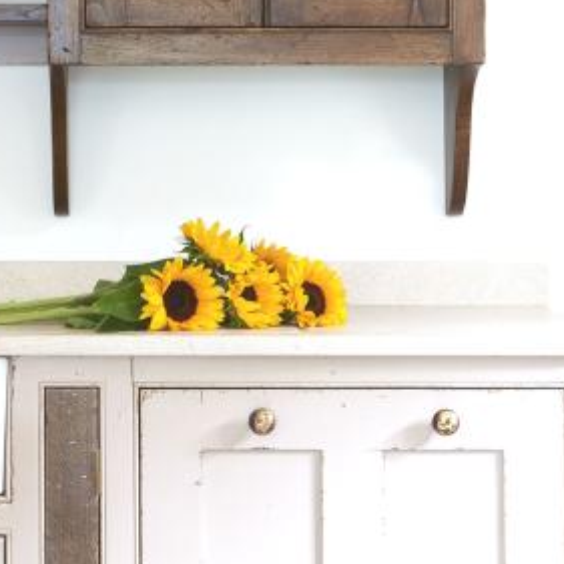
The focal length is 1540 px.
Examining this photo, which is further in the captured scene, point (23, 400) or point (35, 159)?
point (35, 159)

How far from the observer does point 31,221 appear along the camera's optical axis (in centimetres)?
261

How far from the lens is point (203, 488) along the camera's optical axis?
211 centimetres

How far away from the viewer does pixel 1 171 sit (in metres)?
2.61

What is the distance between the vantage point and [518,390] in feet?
6.92

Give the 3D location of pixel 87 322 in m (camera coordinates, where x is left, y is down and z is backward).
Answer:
(0.27, 0.06, -2.17)

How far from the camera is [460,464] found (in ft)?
6.93

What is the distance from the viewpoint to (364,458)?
2107 mm

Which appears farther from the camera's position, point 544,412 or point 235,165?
point 235,165

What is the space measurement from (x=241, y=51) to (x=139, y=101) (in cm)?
37

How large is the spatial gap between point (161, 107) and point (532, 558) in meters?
0.99

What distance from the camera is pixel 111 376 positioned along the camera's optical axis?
2.10 meters

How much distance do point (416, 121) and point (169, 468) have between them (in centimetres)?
82

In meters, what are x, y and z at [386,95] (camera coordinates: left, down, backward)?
(-0.18, -0.32, -2.61)

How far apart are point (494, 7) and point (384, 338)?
793 millimetres

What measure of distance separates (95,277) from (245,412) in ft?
1.96

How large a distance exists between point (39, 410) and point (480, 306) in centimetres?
85

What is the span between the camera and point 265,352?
2077mm

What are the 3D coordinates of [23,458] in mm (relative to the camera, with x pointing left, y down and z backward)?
(351, 238, -2103)

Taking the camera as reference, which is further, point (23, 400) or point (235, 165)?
point (235, 165)

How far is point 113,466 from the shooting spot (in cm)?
211
